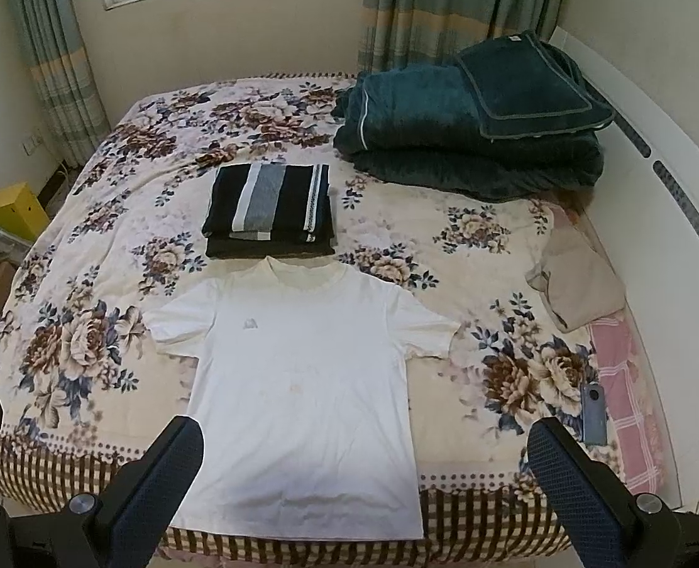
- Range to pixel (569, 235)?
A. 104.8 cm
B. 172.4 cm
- A.
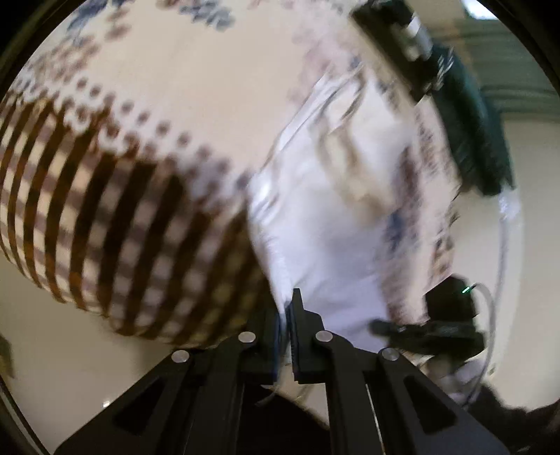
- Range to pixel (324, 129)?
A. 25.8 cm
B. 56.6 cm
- A.
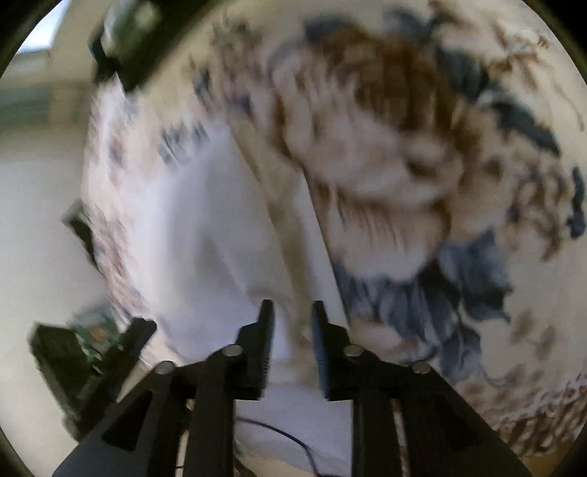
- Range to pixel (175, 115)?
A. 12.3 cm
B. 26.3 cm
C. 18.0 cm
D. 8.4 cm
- B.
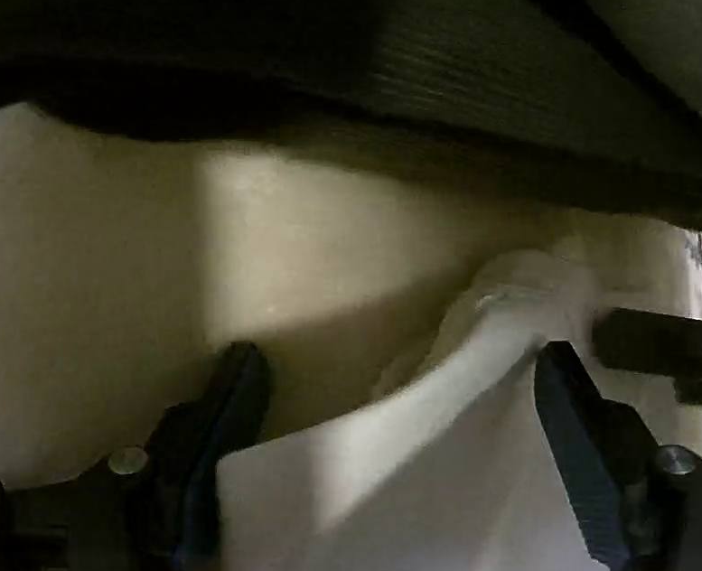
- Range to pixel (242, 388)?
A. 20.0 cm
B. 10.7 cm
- B.
